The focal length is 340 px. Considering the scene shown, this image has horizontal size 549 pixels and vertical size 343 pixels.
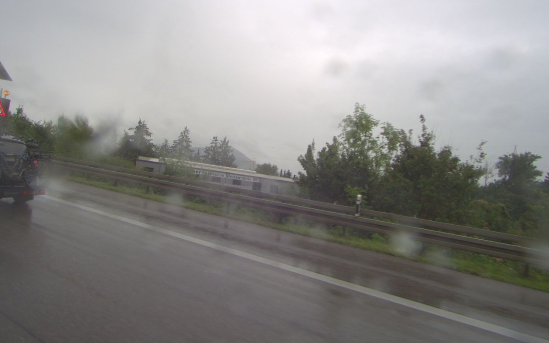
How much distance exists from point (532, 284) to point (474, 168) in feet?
31.0

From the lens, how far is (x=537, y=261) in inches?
286

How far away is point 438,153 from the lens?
14.3m

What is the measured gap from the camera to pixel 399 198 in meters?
14.8

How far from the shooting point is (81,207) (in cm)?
699

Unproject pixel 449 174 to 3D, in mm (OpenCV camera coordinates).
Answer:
(7109, 110, 14108)

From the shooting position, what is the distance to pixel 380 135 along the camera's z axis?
54.3 feet

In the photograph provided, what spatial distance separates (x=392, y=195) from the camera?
598 inches

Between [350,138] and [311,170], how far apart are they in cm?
316

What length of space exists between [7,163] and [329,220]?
7.37m

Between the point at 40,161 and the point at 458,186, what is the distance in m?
14.2

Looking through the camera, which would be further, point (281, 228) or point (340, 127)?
point (340, 127)

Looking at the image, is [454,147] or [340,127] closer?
[454,147]

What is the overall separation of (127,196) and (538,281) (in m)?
11.9

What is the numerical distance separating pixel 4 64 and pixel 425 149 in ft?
85.4

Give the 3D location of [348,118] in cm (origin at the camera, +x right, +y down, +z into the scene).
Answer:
(390, -269, 1796)

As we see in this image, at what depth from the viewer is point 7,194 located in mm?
5844

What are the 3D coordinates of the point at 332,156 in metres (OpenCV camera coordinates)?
(3.48, -0.88, 20.49)

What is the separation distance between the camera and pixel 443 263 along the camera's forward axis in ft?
25.6

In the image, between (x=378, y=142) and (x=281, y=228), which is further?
(x=378, y=142)

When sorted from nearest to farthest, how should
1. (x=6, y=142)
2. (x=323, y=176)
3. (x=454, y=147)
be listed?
(x=6, y=142) → (x=454, y=147) → (x=323, y=176)

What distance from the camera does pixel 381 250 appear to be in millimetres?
8242

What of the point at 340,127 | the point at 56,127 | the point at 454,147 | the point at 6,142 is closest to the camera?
the point at 6,142
